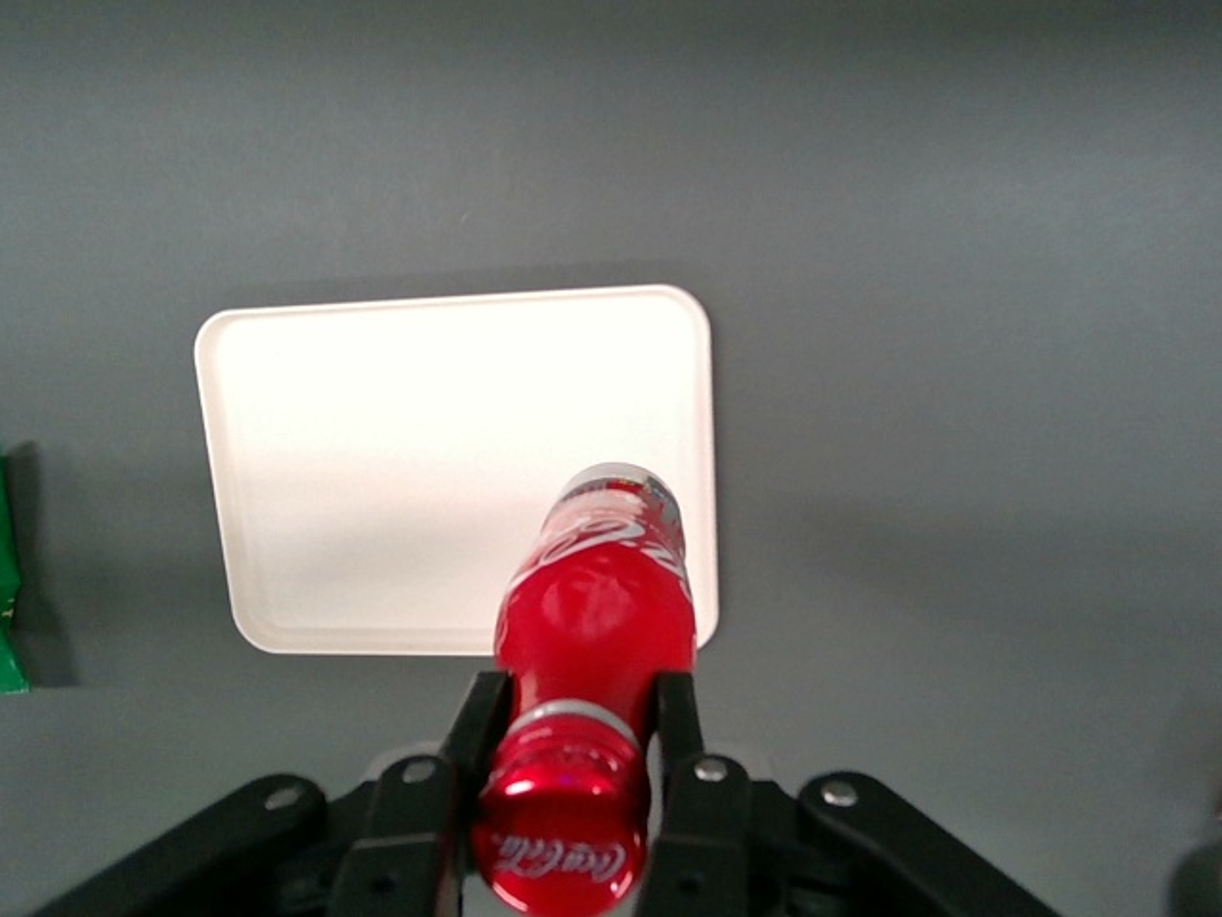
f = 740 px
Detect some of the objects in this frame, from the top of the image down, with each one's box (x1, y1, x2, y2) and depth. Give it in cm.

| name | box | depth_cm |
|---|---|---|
| white rectangular tray | [195, 287, 718, 655] | 54.8 |
| green package | [0, 457, 29, 693] | 59.3 |

